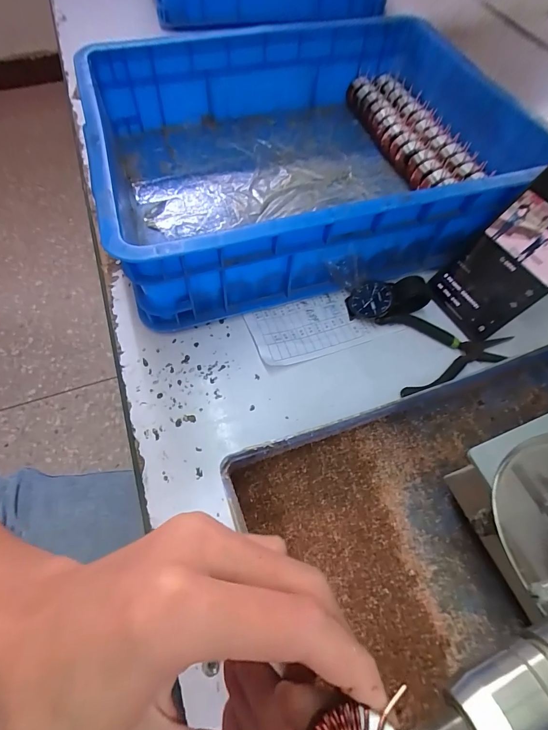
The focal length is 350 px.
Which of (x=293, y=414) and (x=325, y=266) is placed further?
(x=325, y=266)

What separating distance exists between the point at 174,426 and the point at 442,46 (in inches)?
21.00

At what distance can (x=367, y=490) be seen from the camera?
25.9 centimetres

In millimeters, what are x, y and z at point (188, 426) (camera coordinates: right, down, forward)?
(-70, 50, 281)

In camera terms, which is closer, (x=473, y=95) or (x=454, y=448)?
(x=454, y=448)

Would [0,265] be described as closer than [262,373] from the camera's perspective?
No

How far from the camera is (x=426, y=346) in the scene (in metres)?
0.328

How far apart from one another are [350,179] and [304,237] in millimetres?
211

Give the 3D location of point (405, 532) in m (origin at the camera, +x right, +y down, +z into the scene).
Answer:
(0.093, 0.119, 0.248)

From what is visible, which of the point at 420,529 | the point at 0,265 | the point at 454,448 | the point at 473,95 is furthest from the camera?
the point at 0,265

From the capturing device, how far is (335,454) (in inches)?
10.59

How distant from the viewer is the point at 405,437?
281 mm

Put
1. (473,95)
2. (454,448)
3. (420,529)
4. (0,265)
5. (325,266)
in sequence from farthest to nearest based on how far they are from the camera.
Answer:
(0,265), (473,95), (325,266), (454,448), (420,529)

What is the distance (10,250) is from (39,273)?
0.716ft

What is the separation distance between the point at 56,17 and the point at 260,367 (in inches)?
32.46

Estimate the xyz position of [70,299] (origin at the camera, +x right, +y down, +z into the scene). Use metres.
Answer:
(-0.752, -0.239, 1.259)

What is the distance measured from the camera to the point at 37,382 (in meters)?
1.072

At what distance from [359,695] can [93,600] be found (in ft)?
0.307

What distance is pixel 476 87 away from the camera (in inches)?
14.84

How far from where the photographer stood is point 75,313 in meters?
1.225

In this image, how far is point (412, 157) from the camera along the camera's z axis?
1.343ft

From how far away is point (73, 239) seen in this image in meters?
1.370

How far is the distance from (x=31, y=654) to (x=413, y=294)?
34.1 cm
